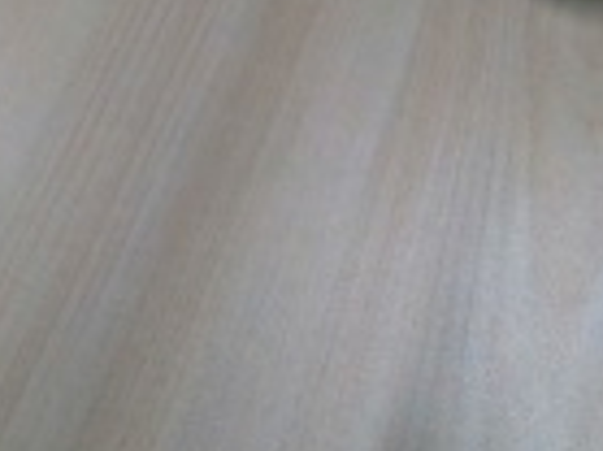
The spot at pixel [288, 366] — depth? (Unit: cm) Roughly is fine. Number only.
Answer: 16
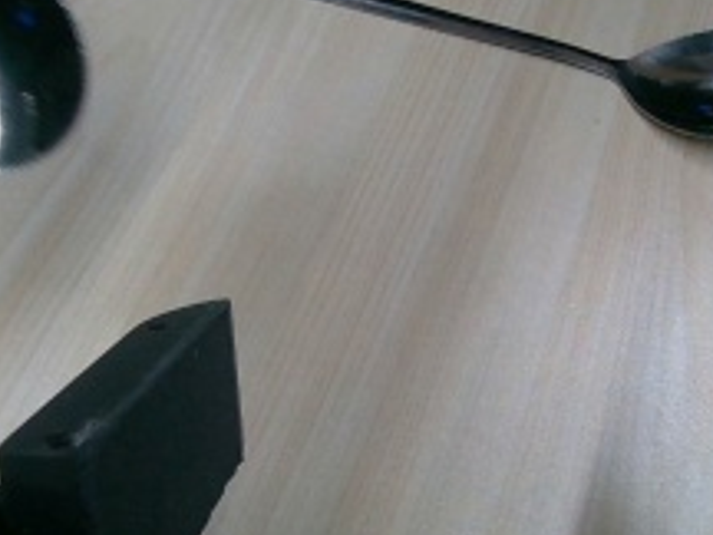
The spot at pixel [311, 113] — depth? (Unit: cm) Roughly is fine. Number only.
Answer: 19
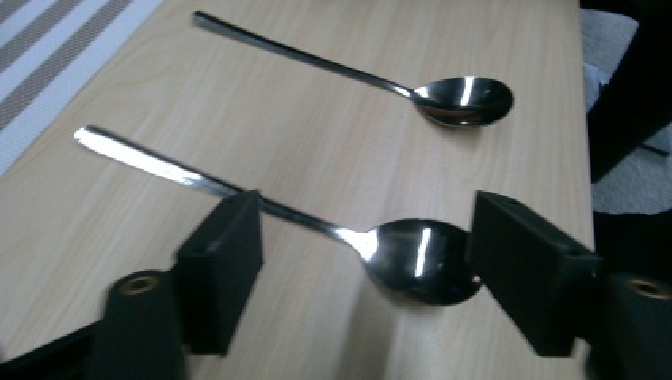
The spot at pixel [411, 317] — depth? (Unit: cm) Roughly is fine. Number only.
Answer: 14
